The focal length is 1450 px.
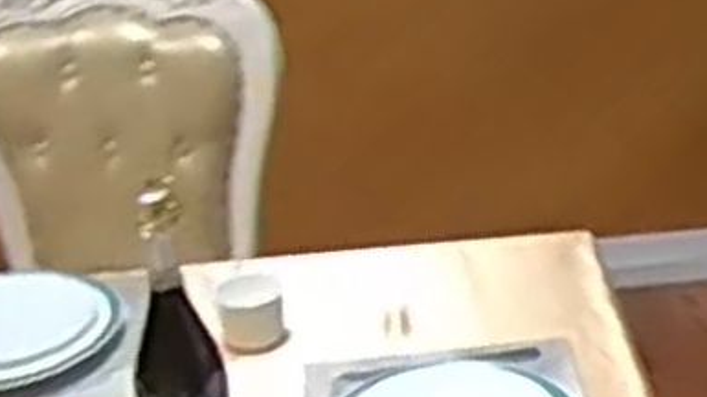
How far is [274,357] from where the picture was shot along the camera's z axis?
1757 mm

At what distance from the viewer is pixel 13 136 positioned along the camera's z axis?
2.323 m

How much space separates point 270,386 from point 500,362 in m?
0.295

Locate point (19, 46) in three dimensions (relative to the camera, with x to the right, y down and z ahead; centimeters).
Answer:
(-48.8, -22.3, 220.2)

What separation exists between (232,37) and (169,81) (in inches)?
4.89

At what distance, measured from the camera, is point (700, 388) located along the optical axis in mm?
2573

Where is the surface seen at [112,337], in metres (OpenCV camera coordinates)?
(-0.263, 0.153, 1.640)

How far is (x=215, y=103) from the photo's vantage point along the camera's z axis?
7.443ft

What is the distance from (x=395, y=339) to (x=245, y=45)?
2.301 feet

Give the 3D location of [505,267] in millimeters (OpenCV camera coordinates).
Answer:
(204, 92, 1930)

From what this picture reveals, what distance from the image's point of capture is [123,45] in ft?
7.388

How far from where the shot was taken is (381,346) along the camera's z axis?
1.728 meters

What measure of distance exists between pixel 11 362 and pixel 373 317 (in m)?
0.408

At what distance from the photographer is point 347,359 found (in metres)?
1.736

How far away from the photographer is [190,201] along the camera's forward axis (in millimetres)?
2316

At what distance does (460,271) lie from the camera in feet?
6.366

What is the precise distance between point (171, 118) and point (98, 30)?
17.1 centimetres
